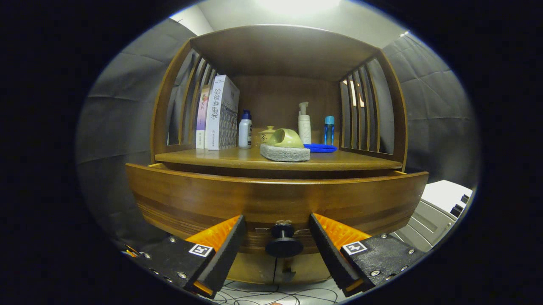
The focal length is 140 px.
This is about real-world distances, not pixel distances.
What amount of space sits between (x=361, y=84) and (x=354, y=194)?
430mm

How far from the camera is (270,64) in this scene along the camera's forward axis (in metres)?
0.403

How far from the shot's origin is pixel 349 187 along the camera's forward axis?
0.453 ft

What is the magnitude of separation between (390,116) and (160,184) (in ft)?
1.649

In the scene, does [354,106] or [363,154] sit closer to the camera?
[363,154]

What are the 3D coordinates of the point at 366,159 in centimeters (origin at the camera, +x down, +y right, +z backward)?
(0.4, 19.7, -25.4)

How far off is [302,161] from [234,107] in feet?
1.127

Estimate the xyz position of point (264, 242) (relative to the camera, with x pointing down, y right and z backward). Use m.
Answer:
(0.124, -0.014, -0.147)

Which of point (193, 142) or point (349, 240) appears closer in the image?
point (349, 240)

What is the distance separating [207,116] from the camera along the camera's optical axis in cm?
36.1

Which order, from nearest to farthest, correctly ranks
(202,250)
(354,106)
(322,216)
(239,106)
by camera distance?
(202,250) → (322,216) → (354,106) → (239,106)

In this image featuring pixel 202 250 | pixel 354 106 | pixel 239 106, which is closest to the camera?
pixel 202 250

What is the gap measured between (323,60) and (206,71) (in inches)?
15.73

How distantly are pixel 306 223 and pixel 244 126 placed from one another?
34.7 cm

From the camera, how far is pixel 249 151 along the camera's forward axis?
1.115ft

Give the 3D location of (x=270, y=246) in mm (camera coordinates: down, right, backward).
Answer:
(94, -4, -104)

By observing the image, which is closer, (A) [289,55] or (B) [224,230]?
(B) [224,230]

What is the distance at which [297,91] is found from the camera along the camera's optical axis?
1.679 ft

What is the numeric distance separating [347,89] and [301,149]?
1.490 feet

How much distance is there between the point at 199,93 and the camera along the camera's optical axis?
0.336m

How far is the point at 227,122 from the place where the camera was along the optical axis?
1.247ft

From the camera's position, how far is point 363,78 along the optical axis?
0.312 metres

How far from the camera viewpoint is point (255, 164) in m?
0.208
